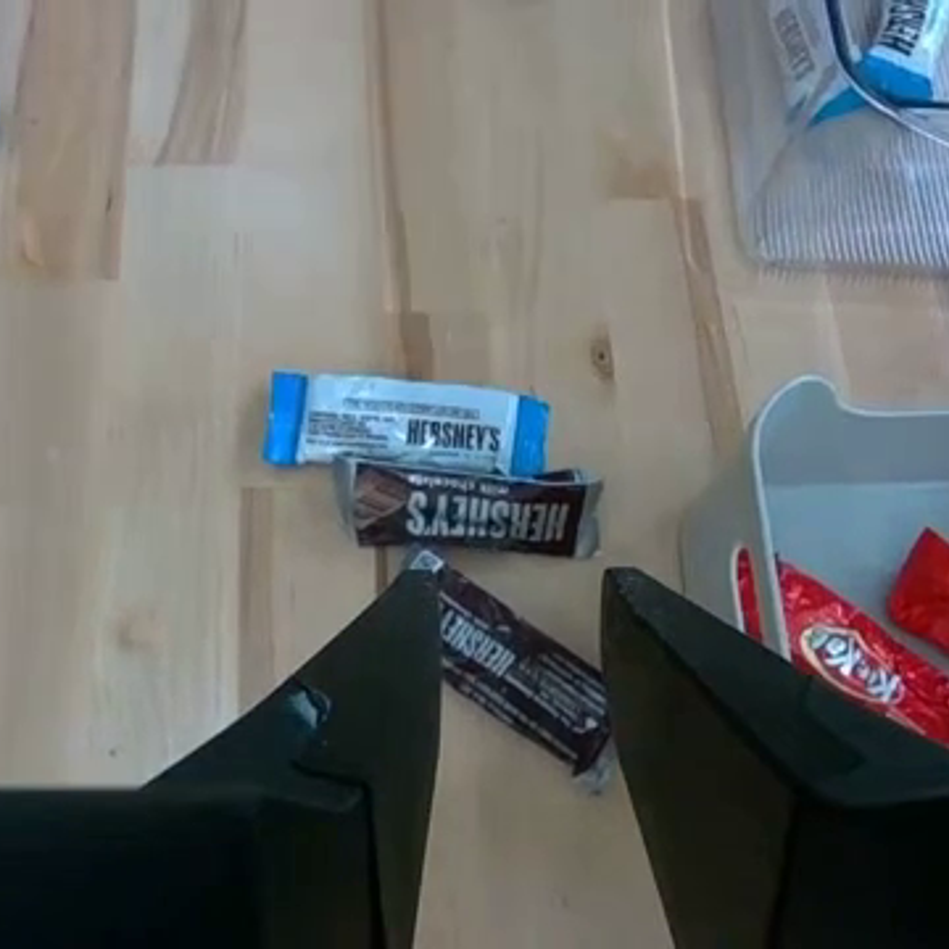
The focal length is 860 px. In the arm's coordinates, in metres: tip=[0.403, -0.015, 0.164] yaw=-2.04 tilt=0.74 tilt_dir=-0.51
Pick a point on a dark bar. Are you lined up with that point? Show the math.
Dark bar: pixel (512, 670)
Where the gripper would land if lowered straight down: (475, 734)
Error right in the picture ≈ 0.010 m
Error up in the picture ≈ 0.017 m
Picture right, in the arm's axes = (cos(yaw), sin(yaw)) = (cos(-2.04), sin(-2.04)) = (-0.452, -0.892)
Picture up, in the arm's axes = (-sin(yaw), cos(yaw)) = (0.892, -0.452)
Move = error right × picture right + error up × picture up = 0.010 × (-0.452, -0.892) + 0.017 × (0.892, -0.452) = (0.011, -0.017) m
Target = tip + move = (0.403, -0.015) + (0.011, -0.017) = (0.414, -0.032) m
Length of the move = √(0.011² + (-0.017)²) = 0.02025 m
Lined up (within 0.02 m)? 0.02025 ≥ 0.02, so no
